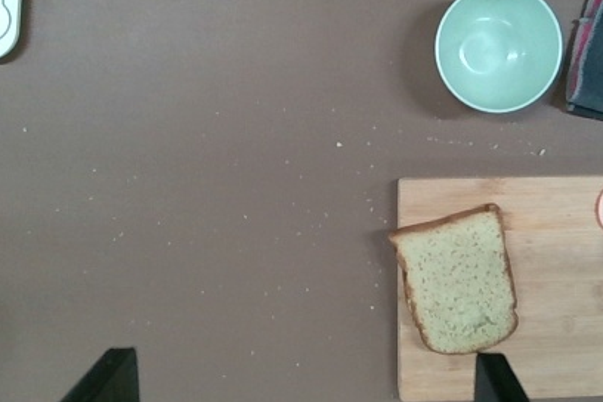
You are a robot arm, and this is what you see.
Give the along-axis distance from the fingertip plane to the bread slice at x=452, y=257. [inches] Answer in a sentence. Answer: In the pointing direction, the distance still to close between the jaws and the bread slice at x=452, y=257 is 15.6 in.
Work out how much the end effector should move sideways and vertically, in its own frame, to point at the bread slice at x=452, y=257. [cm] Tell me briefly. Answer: Go 11.7 cm right and 8.7 cm down.
